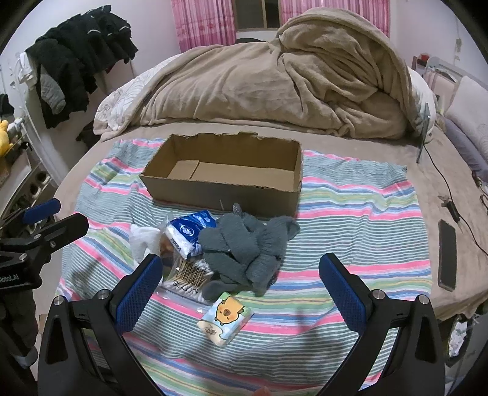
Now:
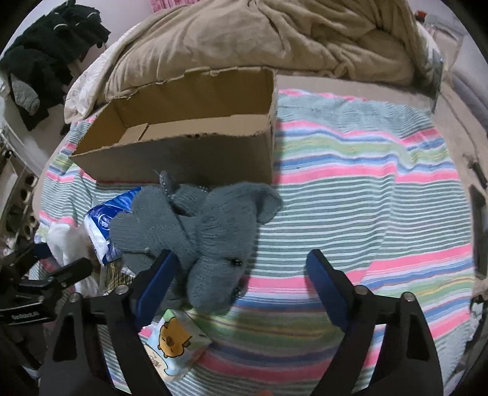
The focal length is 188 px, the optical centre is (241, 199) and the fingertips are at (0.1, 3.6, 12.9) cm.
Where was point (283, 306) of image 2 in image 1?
[300, 286]
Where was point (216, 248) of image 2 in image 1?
[271, 249]
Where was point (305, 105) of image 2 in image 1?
[315, 165]
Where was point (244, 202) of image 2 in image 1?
[284, 226]
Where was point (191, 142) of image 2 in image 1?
[257, 190]
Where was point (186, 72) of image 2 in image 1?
[240, 132]
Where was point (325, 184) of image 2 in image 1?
[325, 219]
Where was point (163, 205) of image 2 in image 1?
[241, 225]
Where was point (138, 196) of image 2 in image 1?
[223, 218]
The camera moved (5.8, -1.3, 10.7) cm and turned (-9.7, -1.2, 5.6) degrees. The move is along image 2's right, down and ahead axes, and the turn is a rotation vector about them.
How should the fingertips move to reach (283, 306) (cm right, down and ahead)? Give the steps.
In image 1: (300, 286)
Lens distortion: significant, but it mostly cancels in the depth
Without the rotation = (300, 286) rotated by (9.7, 1.2, -5.6) degrees = (307, 244)
Parallax in y = 244 − 306 = -62 px
Pixels from centre = 244 − 199 = 45 px
Depth = (focal length × move down − pixels from centre × move ahead) / parallax = (188 × (-1.3) − 45 × 10.7) / (-62) = (-244.4 − 481.5) / (-62) = -725.9 / (-62) = 11.7 cm
Right of the camera ≈ 3.1 cm
Down from the camera ≈ 7.7 cm
From the fingertips = (right, down, depth) − fingertips = (3.1, 7.7, 11.7) − (0.1, 3.6, 12.9) = (3.0, 4.1, -1.2) cm
Would closing now pinch that exact spot? no
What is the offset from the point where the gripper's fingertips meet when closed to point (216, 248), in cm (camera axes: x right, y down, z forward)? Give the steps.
In image 1: (271, 249)
Lens distortion: small
Without the rotation = (271, 249) rotated by (9.7, 1.2, -5.6) degrees = (277, 213)
Parallax in x = 277 − 216 = 61 px
Pixels from centre = 277 − 241 = 36 px
Depth = (focal length × move right − pixels from centre × move ahead) / parallax = (188 × 5.8 − 36 × 10.7) / 61 = (1090.4 − 385.2) / 61 = 705.2 / 61 = 11.6 cm
Right of the camera = (x − centre x) × depth / focal length = (216 − 241) × 11.6 / 188 = -1.5 cm
Down from the camera = (y − centre y) × depth / focal length = (248 − 199) × 11.6 / 188 = 3.0 cm
From the fingertips = (right, down, depth) − fingertips = (-1.5, 3.0, 11.6) − (0.1, 3.6, 12.9) = (-1.6, -0.6, -1.3) cm
Would closing now pinch that exact spot? yes
